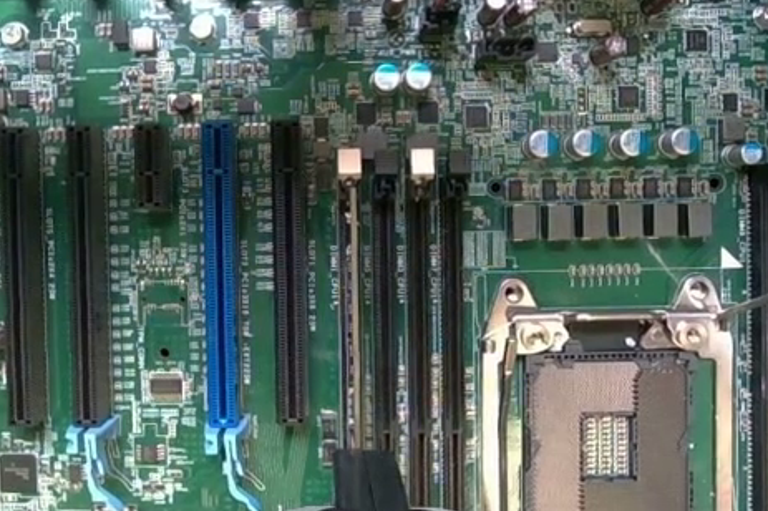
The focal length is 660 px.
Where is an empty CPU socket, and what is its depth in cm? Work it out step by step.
Location: (611, 428)
Opposite edges: (526, 437), (686, 441)
Size in the image = sqrt((686 - 526)^2 + (441 - 437)^2) = 160 px
Physical size: about 4.8 cm
Depth = focal length * physical size / size in the image = 660 * 4.8 / 160 = 19.8 cm
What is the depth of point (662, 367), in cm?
19.7
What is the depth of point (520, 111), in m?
0.198
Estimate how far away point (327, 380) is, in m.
0.201
